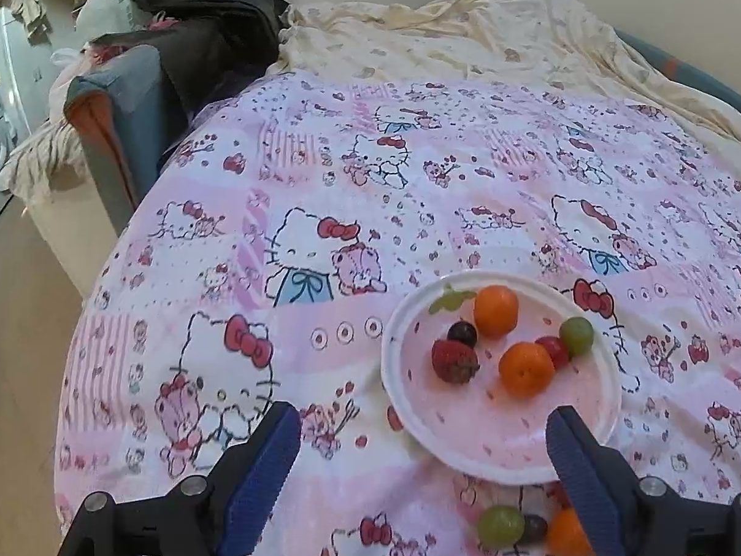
**Question:** From the smaller orange fruit located at [527, 368], in which camera directions and by how much does the red fruit located at [455, 362] lie? Left/right, up/down, forward/back please.
[A] 5.4 cm right / 0.5 cm up / 0.7 cm forward [B] 5.4 cm left / 0.5 cm up / 0.7 cm forward
**Answer:** B

**Question:** Does the smaller orange fruit located at [527, 368] stay within the width that fits between gripper fingers opened to 2 cm?
[A] No [B] Yes
**Answer:** A

**Question:** Is the width of the red fruit located at [455, 362] greater than 7 cm?
[A] Yes [B] No
**Answer:** B

